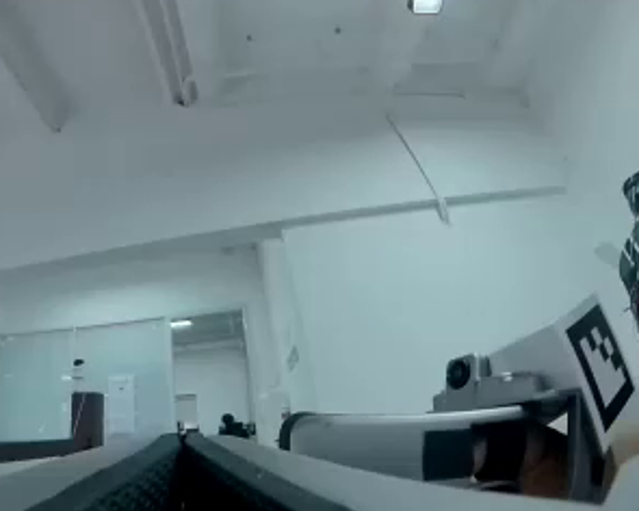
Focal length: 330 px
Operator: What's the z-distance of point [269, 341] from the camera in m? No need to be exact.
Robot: 3.9 m
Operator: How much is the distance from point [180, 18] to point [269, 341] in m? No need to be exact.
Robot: 3.4 m
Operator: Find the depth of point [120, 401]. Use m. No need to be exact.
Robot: 3.1 m
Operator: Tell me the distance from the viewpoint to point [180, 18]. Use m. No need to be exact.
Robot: 2.0 m
